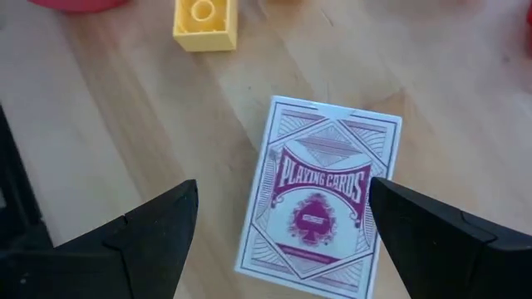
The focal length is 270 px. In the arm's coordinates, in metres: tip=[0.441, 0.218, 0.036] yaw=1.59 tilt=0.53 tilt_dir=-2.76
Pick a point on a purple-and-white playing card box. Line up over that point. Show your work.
Purple-and-white playing card box: at (320, 195)
Where the gripper would land: (296, 191)
Offset right in the image: about 0.012 m
Offset up in the image: about -0.001 m
Image right, in the arm's axes = (cos(yaw), sin(yaw)) = (cos(1.59), sin(1.59)) = (-0.019, 1.000)
Image up, in the arm's axes = (-sin(yaw), cos(yaw)) = (-1.000, -0.019)
Move = offset right * image right + offset up * image up = 0.012 * (-0.019, 1.000) + (-0.001) * (-1.000, -0.019) = (0.001, 0.012) m
Target = tip + move = (0.441, 0.218) + (0.001, 0.012) = (0.442, 0.230) m
Distance to move = sqrt(0.001^2 + 0.012^2) = 0.012 m
Lined up before the move (within 0.02 m)? 0.012 < 0.02, so yes
